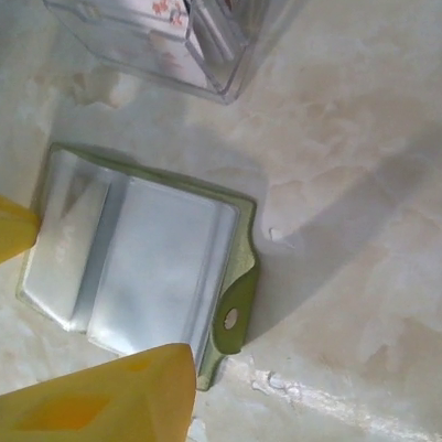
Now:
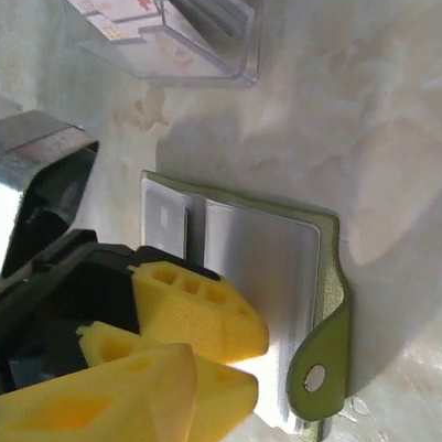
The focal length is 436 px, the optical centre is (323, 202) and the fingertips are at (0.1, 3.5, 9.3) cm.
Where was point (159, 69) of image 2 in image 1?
[134, 59]
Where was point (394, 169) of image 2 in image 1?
[345, 202]
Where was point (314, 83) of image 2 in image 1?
[290, 120]
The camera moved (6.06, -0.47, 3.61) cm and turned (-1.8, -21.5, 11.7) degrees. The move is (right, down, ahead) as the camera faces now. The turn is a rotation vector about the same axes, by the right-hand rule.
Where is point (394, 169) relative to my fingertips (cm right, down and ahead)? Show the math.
In image 1: (345, 202)
Lens distortion: small
Corrected for the turn = (345, 202) rotated by (1.8, 21.5, -11.7) degrees = (517, 165)
Shift in x = 517 - 394 = 123 px
Pixels from centre = 517 - 323 = 194 px
Depth = (focal length * move right - pixels from centre * move ahead) / shift = (436 * 6.06 - 194 * 3.61) / 123 = (2642.16 - 700.34) / 123 = 1941.82 / 123 = 15.8 cm
Right of the camera = (x - centre x) * depth / focal length = (394 - 323) * 15.8 / 436 = 2.6 cm
Down from the camera = (y - centre y) * depth / focal length = (169 - 202) * 15.8 / 436 = -1.2 cm
From the fingertips = (right, down, depth) - fingertips = (2.6, -1.2, 15.8) - (0.1, 3.5, 9.3) = (2.5, -4.7, 6.5) cm
Would the fingertips close on that exact spot? no
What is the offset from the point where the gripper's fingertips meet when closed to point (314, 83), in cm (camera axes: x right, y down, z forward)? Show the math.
In image 1: (290, 120)
Lens distortion: small
Corrected for the turn = (290, 120) rotated by (1.8, 21.5, -11.7) degrees = (438, 94)
Shift in x = 438 - 314 = 124 px
Pixels from centre = 438 - 323 = 115 px
Depth = (focal length * move right - pixels from centre * move ahead) / shift = (436 * 6.06 - 115 * 3.61) / 124 = (2642.16 - 415.15) / 124 = 2227.01 / 124 = 18.0 cm
Right of the camera = (x - centre x) * depth / focal length = (314 - 323) * 18.0 / 436 = -0.4 cm
Down from the camera = (y - centre y) * depth / focal length = (83 - 202) * 18.0 / 436 = -4.9 cm
From the fingertips = (right, down, depth) - fingertips = (-0.4, -4.9, 18.0) - (0.1, 3.5, 9.3) = (-0.5, -8.4, 8.7) cm
Would the fingertips close on that exact spot? no
